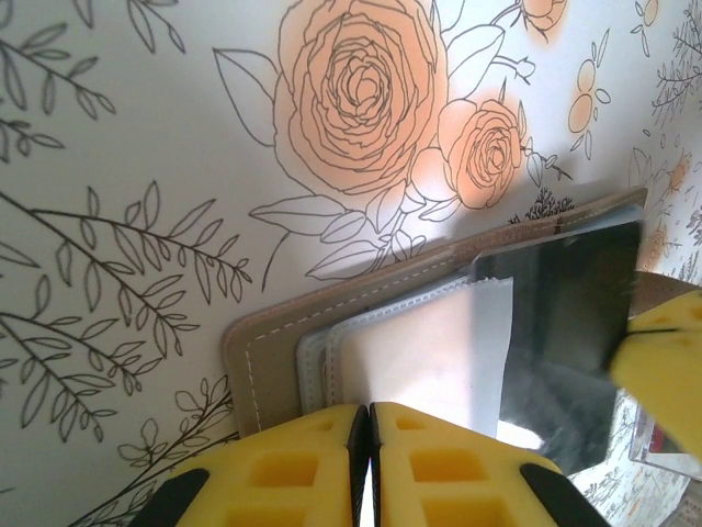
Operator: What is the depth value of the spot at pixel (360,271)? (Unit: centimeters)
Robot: 9.2 cm.
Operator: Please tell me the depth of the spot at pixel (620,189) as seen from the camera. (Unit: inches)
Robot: 6.3 in.
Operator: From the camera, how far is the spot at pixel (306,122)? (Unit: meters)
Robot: 0.073 m.
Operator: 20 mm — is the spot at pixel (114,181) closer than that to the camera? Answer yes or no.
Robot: No.
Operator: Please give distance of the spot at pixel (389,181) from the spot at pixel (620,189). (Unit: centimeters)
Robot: 11.7 cm.
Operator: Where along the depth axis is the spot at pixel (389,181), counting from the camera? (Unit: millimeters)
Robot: 89 mm.
